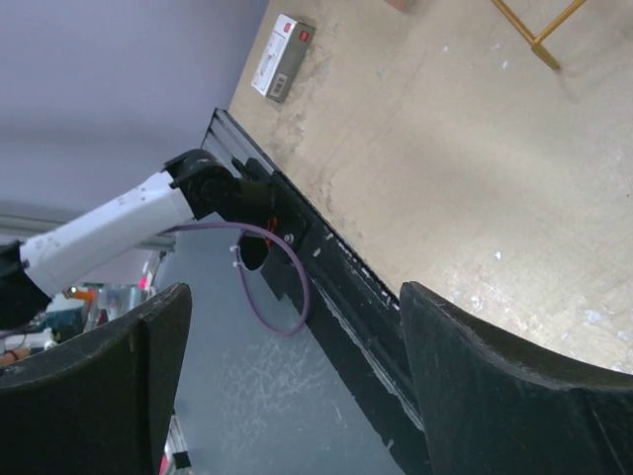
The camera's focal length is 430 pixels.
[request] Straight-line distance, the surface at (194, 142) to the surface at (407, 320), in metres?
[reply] 0.762 m
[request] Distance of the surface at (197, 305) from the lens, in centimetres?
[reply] 77.9 cm
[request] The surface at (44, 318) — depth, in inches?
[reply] 59.4 in
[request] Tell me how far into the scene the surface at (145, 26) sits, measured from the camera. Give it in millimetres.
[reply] 671 mm
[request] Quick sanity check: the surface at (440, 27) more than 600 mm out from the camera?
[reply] No
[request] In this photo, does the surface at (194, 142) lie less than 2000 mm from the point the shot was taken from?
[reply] Yes
